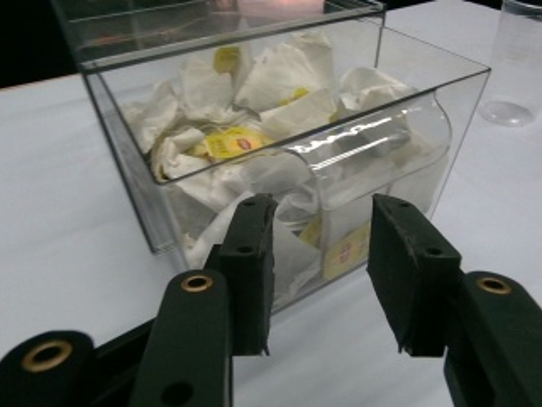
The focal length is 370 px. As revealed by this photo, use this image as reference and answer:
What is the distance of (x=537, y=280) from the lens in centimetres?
19.3

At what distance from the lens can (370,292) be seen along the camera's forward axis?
19.4 centimetres

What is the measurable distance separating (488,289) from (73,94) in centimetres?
41.9

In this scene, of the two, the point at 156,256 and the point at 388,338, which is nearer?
the point at 388,338

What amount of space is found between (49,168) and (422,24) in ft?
1.67

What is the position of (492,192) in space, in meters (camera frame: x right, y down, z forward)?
(0.153, -0.008, 0.247)

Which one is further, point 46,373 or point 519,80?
point 519,80

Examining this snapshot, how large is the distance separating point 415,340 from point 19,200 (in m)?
0.28

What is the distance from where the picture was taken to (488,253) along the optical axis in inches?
8.22

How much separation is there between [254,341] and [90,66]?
0.12 metres

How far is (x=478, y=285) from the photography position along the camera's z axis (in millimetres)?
66

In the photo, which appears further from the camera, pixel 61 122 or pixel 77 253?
pixel 61 122

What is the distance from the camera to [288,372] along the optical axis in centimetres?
16.6

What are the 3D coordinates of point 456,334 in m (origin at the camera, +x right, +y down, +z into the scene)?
(0.035, 0.025, 0.068)

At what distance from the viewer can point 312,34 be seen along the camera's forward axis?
0.633 ft

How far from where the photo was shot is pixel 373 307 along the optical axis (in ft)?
0.61

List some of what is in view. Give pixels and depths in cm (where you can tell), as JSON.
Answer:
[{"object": "white table", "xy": [11, 195], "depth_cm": 26.6}, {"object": "clear plastic box", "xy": [400, 102]}, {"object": "clear plastic cup", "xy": [541, 55]}]

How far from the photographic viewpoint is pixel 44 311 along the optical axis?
196 mm
